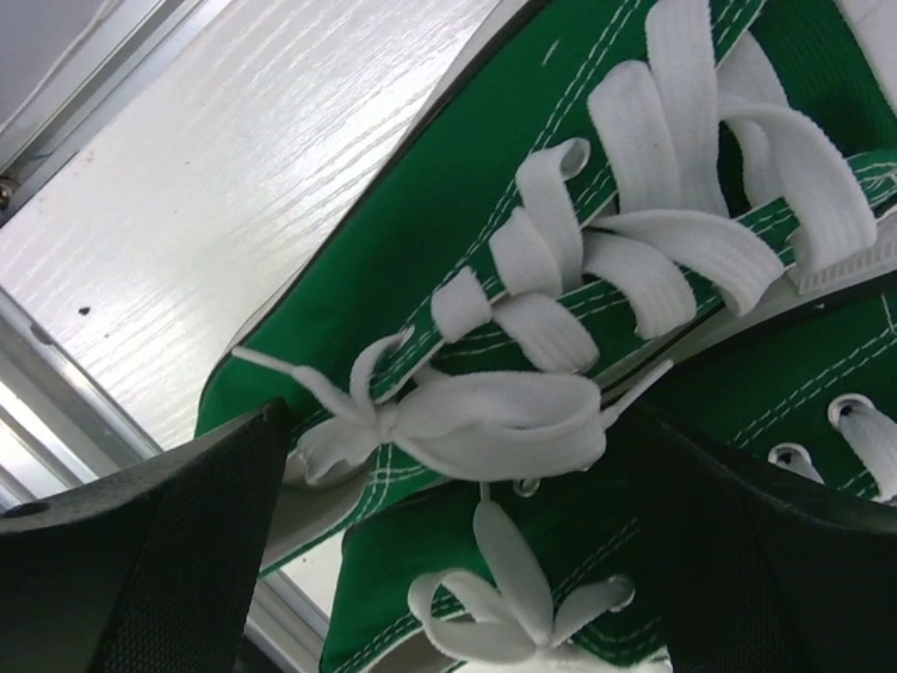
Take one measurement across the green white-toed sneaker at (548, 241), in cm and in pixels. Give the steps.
True size ≈ 13.8 cm
Opposite edges: (293, 409), (855, 40)
Size in pixels = √((855 − 293)² + (409 − 40)²) = 672 px
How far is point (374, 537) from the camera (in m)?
0.167
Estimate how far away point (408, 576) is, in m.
0.153
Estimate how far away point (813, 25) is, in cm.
9.6
